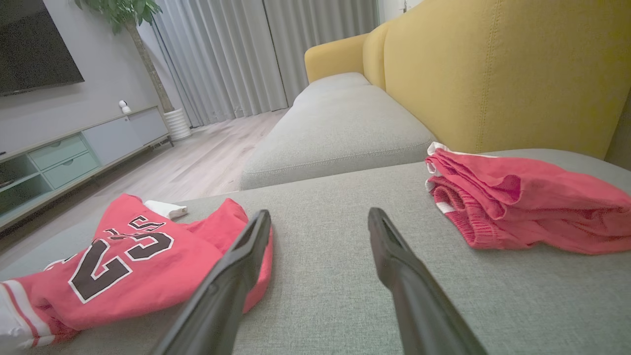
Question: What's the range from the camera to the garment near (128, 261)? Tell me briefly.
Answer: 23.0 cm from the camera.

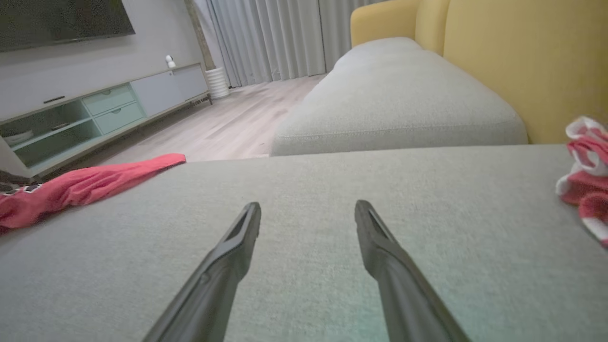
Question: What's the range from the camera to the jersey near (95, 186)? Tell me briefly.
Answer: 34.8 cm from the camera.

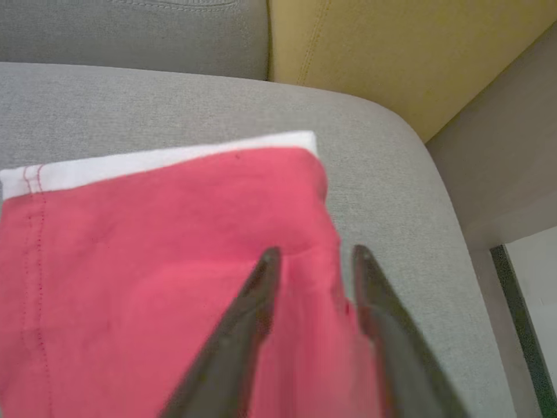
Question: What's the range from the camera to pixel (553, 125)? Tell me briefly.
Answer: 33.5 cm from the camera.

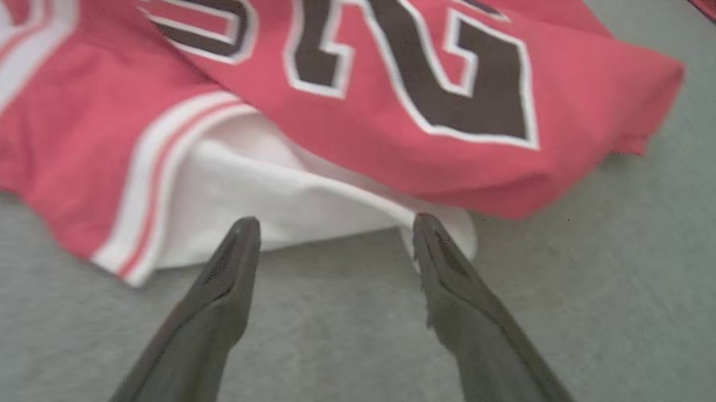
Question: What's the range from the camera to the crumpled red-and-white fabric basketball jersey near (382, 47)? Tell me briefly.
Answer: 12.1 cm from the camera.

